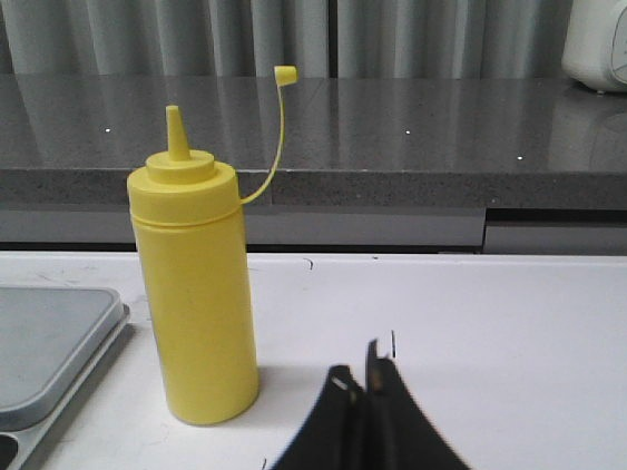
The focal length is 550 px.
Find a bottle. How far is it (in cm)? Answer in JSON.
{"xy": [186, 203], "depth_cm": 29.8}
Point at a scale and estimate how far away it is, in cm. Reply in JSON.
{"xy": [58, 331], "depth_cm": 40.0}
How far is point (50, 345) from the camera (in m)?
0.384
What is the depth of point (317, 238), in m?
0.598
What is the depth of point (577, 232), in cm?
58.4
